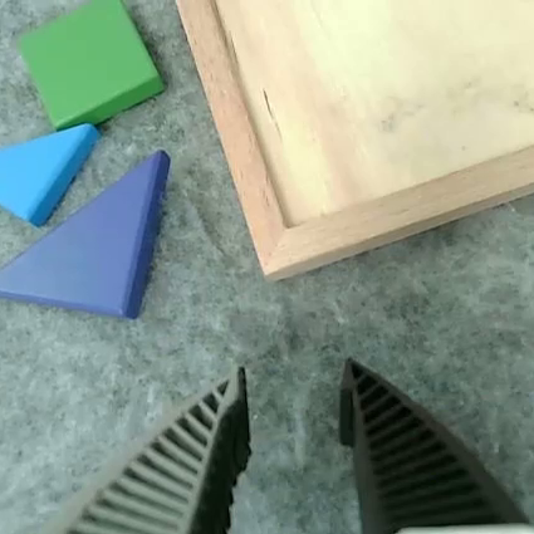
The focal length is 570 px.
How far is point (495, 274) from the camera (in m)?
0.140
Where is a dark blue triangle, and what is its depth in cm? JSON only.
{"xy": [88, 250], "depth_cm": 15.1}
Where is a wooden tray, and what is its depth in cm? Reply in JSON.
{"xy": [270, 214], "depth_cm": 14.3}
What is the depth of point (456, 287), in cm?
14.1
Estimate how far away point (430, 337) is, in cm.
14.0
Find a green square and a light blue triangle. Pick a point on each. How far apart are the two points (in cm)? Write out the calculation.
Green square: pixel (91, 63), depth ~ 15.9 cm
Light blue triangle: pixel (24, 171), depth ~ 15.8 cm
Gap across the image ~ 3.5 cm
Depth gap = 15.9 - 15.8 = 0.1 cm
Straight-line distance = sqrt(gap across the image**2 + depth gap**2) = sqrt(3.5**2 + 0.1**2) = 3.5 cm
